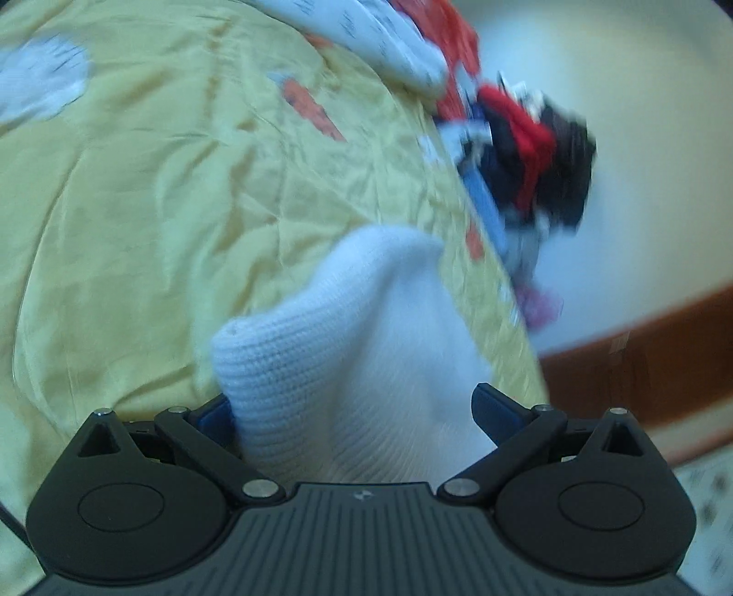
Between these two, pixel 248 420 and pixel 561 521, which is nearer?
pixel 561 521

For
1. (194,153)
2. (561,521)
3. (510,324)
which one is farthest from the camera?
(510,324)

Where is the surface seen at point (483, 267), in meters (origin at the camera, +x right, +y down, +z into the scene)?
(0.189, -0.062, 0.509)

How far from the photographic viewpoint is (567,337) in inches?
81.19

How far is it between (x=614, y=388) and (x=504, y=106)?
6.460 feet

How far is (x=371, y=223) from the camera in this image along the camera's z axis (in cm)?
26.1

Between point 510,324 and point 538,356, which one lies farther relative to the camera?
point 538,356

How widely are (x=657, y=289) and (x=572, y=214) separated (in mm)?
831

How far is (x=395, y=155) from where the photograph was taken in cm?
34.8

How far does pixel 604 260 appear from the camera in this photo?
1.835 m

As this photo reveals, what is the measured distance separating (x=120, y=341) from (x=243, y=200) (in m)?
0.096

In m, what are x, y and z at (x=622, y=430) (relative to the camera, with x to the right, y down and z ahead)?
(0.074, 0.035, 0.072)

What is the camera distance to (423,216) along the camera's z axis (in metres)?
0.358

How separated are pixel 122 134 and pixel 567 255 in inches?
93.36

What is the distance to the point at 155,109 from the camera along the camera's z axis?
0.427 feet

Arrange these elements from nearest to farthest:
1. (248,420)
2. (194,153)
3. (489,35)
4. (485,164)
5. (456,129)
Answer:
(248,420) < (194,153) < (456,129) < (485,164) < (489,35)

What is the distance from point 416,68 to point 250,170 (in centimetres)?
40.2

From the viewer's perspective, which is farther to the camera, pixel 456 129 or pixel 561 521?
pixel 456 129

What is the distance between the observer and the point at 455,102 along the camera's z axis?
0.719 metres

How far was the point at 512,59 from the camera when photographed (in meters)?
1.777

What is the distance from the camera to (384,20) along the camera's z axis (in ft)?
1.212

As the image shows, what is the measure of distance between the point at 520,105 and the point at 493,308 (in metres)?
1.452

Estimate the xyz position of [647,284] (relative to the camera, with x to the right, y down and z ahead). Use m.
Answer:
(1.898, -0.151, 1.699)
